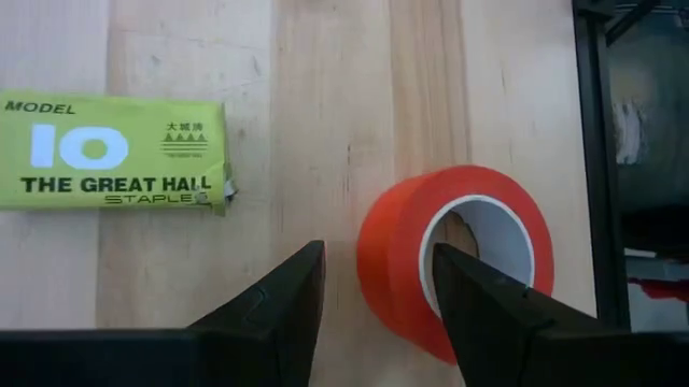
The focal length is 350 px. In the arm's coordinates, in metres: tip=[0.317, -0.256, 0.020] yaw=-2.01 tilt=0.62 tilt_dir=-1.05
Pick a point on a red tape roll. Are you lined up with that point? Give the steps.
Red tape roll: at (399, 258)
Going straight down, the gripper lands at: (379, 256)
Error right in the image: about -0.004 m
Error up in the image: about 0.001 m
Image right, in the arm's axes = (cos(yaw), sin(yaw)) = (cos(-2.01), sin(-2.01)) = (-0.425, -0.905)
Image up, in the arm's axes = (-sin(yaw), cos(yaw)) = (0.905, -0.425)
Move = error right * image right + error up * image up = -0.004 * (-0.425, -0.905) + 0.001 * (0.905, -0.425) = (0.003, 0.003) m
Target = tip + move = (0.317, -0.256) + (0.003, 0.003) = (0.320, -0.253) m
Length of the move = sqrt(0.003^2 + 0.003^2) = 0.004 m
Lined up (within 0.02 m)? 0.004 < 0.02, so yes
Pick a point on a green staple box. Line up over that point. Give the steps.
Green staple box: at (112, 151)
Going straight down, the gripper lands at: (379, 256)
Error right in the image: about -0.071 m
Error up in the image: about 0.025 m
Image right, in the arm's axes = (cos(yaw), sin(yaw)) = (cos(-2.01), sin(-2.01)) = (-0.425, -0.905)
Image up, in the arm's axes = (-sin(yaw), cos(yaw)) = (0.905, -0.425)
Move = error right * image right + error up * image up = -0.071 * (-0.425, -0.905) + 0.025 * (0.905, -0.425) = (0.053, 0.054) m
Target = tip + move = (0.317, -0.256) + (0.053, 0.054) = (0.370, -0.202) m
Length of the move = sqrt(0.053^2 + 0.054^2) = 0.076 m
Lined up before moving (within 0.02 m)? 0.076 >= 0.02, so no
